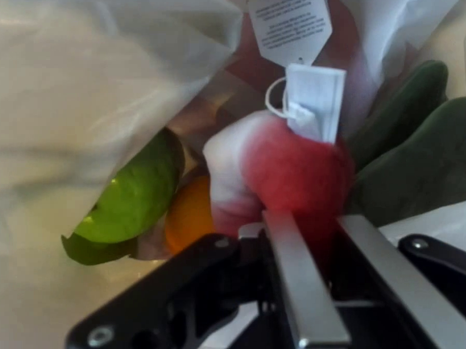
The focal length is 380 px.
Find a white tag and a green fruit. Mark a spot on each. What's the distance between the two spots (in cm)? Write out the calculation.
White tag: pixel (317, 98), depth ≈ 12.7 cm
Green fruit: pixel (136, 200), depth ≈ 20.7 cm
Difference in the image plane ≈ 8.9 cm
Depth difference = 20.7 − 12.7 = 8.0 cm
Distance = √(difference in the image plane² + depth difference²) = √(8.9² + 8.0²) = 12.0 cm
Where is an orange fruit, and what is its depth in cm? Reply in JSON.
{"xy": [190, 215], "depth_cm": 22.0}
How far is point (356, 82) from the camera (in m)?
0.198
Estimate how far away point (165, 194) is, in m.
0.220
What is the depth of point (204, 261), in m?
0.107
